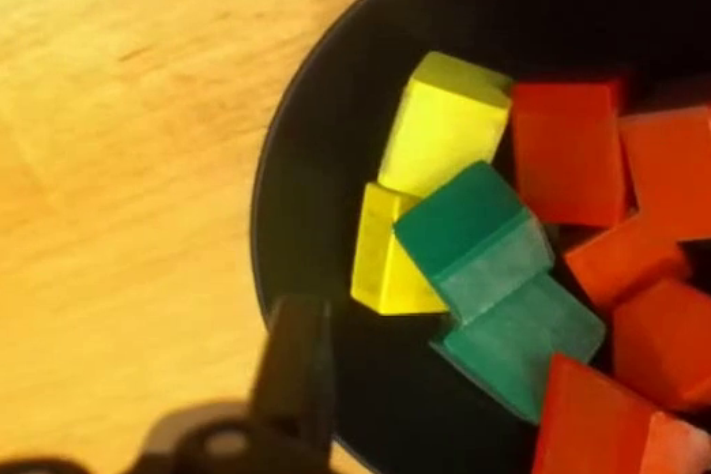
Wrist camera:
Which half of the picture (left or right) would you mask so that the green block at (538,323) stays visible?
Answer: left
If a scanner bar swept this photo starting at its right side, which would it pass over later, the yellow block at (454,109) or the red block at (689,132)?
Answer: the yellow block
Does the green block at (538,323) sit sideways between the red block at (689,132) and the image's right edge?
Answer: no
